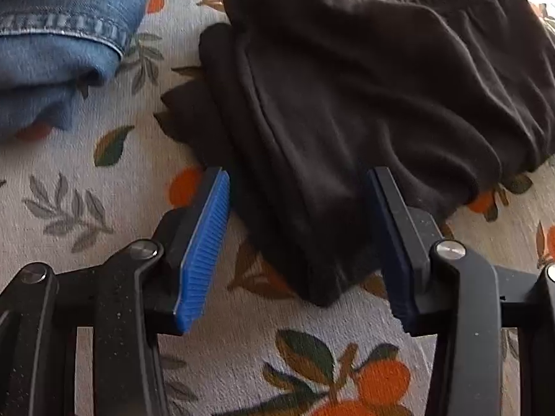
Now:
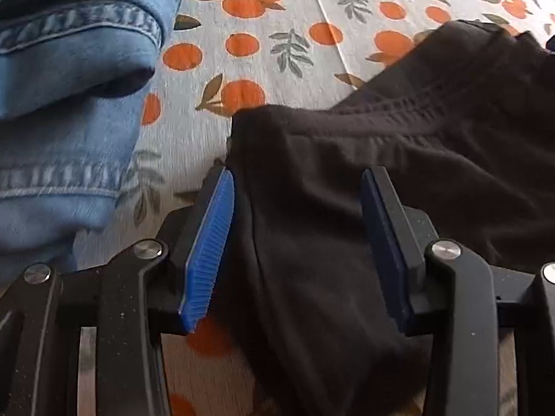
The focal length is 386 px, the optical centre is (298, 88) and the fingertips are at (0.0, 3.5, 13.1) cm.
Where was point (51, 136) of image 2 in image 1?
out of view
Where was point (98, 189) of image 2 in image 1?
[106, 41]
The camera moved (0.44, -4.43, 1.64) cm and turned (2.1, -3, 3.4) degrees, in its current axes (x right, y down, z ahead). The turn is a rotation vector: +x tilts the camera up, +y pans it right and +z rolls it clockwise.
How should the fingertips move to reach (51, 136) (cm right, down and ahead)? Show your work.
Match in image 1: out of view, so can't triangulate
Estimated depth ≈ 11.3 cm
Right of the camera ≈ -8.5 cm
Down from the camera ≈ 1.7 cm
From the fingertips = (right, down, depth) - fingertips = (-8.5, 1.7, 11.3) - (0.0, 3.5, 13.1) = (-8.5, -1.8, -1.8) cm
Would the fingertips close on that exact spot? no
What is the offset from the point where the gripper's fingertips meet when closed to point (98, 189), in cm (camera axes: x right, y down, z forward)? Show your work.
Match in image 1: (106, 41)
Lens distortion: too large to triangulate
Estimated depth ≈ 11.9 cm
Right of the camera ≈ -7.0 cm
Down from the camera ≈ 3.6 cm
From the fingertips = (right, down, depth) - fingertips = (-7.0, 3.6, 11.9) - (0.0, 3.5, 13.1) = (-7.0, 0.1, -1.2) cm
Would the fingertips close on that exact spot? no
